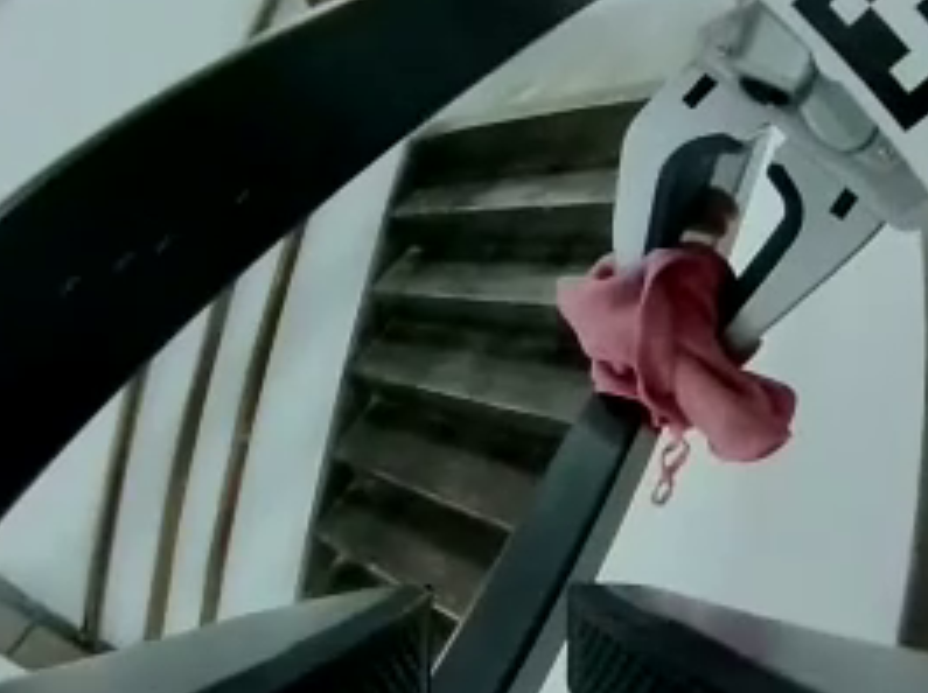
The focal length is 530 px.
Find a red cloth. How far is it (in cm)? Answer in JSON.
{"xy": [646, 323], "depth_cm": 20.2}
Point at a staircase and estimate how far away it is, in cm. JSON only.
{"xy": [467, 379], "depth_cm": 143.5}
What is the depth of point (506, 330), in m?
1.504
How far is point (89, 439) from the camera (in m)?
1.218
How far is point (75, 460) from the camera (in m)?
1.195
